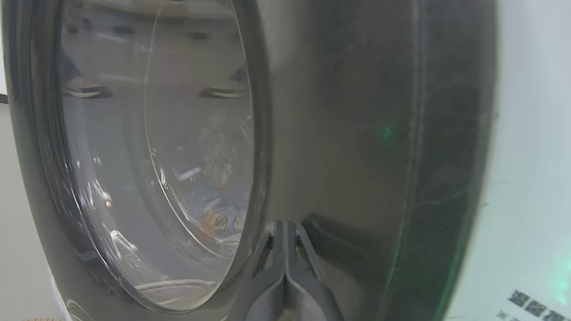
<question>Need the camera-distance difference: point column 18, row 215 minus point column 16, row 291. Tell me briefly.</question>
<answer>17.2cm, approximately.</answer>
<question>What's the distance to point column 23, row 271 from the camera position? Tell me briefly.</question>
<answer>It's 58.5cm away.</answer>
<question>Depth reading at point column 19, row 264? Tell me briefly.</question>
<answer>59.5cm, roughly.</answer>
<question>Length of the straight line joining point column 19, row 264 and point column 18, row 215? Tell me briefly.</question>
<answer>~17.7cm</answer>
